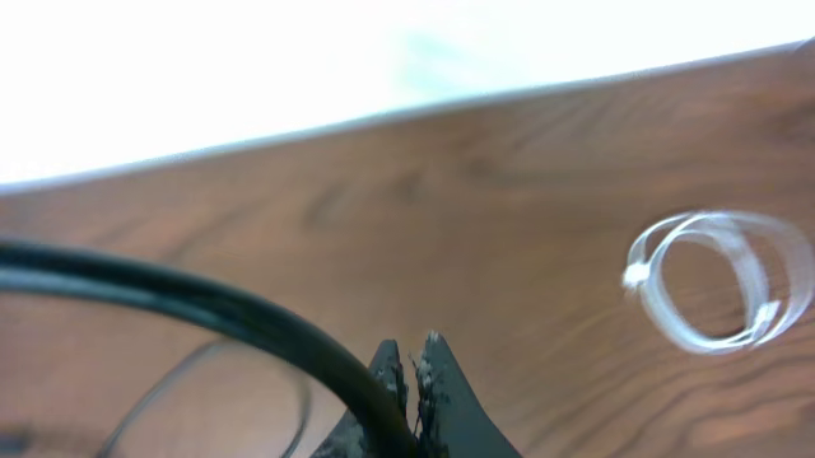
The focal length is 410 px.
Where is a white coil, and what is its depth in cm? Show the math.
Pixel: (715, 229)
Endpoints: (718, 211), (718, 353)
Size in pixels = 353 − 211 = 142 px
Real size ≈ 13.3 cm
Depth = focal length × real size ÷ size in pixels = 410 × 13.3 ÷ 142 = 38.4 cm
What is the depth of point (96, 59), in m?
0.279
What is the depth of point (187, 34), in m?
0.275
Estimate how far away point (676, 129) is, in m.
0.421
